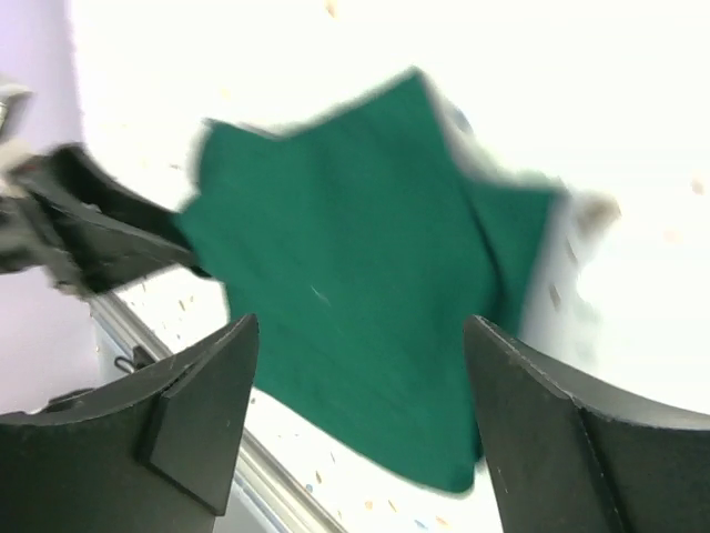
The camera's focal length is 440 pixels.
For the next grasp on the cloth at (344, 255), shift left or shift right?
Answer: left
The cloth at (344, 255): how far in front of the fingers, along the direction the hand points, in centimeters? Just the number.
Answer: 10.5
